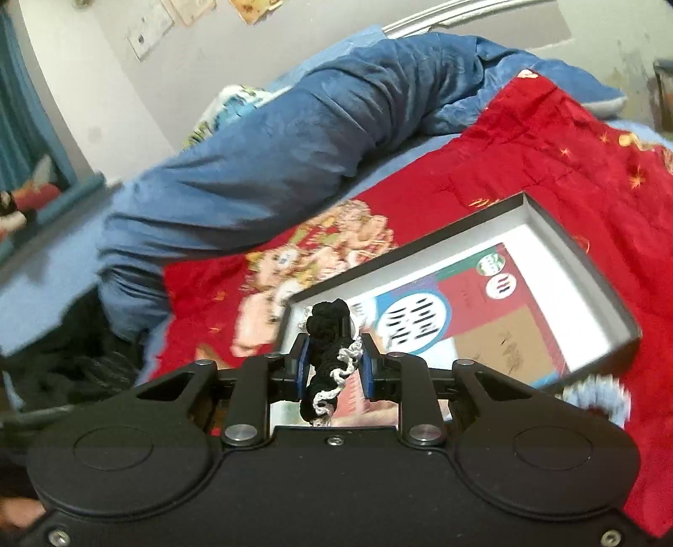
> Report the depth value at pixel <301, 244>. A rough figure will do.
609 mm
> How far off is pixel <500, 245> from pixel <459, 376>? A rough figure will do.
269 mm
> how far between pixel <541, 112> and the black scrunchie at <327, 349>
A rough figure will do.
593 mm
